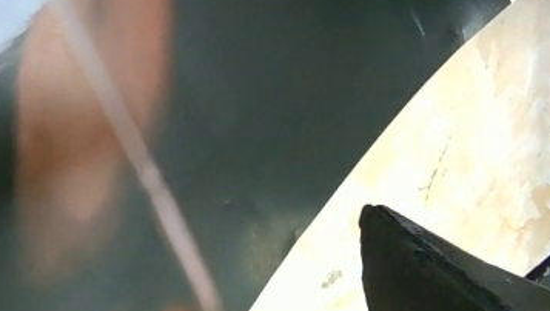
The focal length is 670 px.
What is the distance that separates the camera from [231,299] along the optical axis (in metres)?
0.220

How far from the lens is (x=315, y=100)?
0.224 meters

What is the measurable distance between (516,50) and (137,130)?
0.674 feet

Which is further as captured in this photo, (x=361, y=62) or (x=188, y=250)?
(x=361, y=62)

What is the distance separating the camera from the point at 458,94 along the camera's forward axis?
0.291 m

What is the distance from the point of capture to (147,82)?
174 mm

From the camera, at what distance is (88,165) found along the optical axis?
167mm

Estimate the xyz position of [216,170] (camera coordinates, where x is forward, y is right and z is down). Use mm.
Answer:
(200, -18, 4)

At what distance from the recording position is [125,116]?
172 millimetres

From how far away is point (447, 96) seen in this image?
28.6 centimetres

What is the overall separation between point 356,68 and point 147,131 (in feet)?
0.286

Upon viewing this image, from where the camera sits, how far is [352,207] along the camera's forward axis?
0.258 meters

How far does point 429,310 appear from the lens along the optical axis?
0.383ft

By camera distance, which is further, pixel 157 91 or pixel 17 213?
pixel 157 91

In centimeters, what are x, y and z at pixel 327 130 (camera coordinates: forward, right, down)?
(23.3, 1.7, -0.9)

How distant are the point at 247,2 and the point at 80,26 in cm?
5.5

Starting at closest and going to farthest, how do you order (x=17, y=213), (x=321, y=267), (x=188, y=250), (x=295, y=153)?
(x=17, y=213)
(x=188, y=250)
(x=295, y=153)
(x=321, y=267)

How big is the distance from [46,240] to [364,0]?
132 mm

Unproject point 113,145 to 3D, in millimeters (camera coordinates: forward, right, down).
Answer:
(171, -43, -3)

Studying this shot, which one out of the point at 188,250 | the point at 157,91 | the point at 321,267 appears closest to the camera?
the point at 157,91

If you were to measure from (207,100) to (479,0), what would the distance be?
5.43 inches

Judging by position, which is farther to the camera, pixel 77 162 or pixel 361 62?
pixel 361 62

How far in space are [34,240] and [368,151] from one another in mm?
137
